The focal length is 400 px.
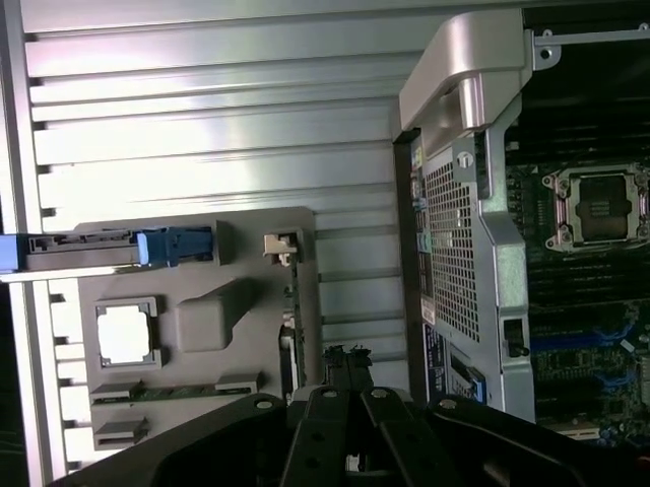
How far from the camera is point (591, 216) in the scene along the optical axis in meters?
0.352

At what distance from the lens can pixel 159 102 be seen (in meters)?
0.365

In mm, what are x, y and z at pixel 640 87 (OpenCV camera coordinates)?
(252, -128, 315)

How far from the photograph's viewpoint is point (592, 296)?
0.355 meters

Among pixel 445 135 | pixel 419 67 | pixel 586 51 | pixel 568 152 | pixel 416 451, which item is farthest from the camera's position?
pixel 568 152

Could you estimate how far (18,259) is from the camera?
209 mm

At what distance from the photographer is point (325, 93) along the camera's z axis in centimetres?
36.4

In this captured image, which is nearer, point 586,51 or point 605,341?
point 586,51

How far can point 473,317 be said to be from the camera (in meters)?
0.239

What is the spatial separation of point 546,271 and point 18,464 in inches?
21.03

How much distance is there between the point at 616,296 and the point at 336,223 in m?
0.259

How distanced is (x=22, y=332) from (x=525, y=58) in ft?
1.488

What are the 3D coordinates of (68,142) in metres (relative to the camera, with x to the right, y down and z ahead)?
(-0.237, -0.098, 0.367)

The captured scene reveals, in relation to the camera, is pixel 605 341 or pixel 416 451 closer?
pixel 416 451

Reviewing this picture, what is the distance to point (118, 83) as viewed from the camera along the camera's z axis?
0.365 metres

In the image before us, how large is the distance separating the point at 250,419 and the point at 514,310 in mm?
160

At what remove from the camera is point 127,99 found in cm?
36.5

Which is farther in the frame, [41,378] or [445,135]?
[41,378]

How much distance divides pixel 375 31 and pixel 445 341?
0.942ft

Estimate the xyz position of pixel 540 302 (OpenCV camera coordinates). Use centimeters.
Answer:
(19.2, 4.8, 35.2)

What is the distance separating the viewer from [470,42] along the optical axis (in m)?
0.202

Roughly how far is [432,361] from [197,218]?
0.815 feet

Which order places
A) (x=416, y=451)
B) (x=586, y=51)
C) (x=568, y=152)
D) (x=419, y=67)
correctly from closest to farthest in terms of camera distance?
(x=416, y=451)
(x=586, y=51)
(x=419, y=67)
(x=568, y=152)
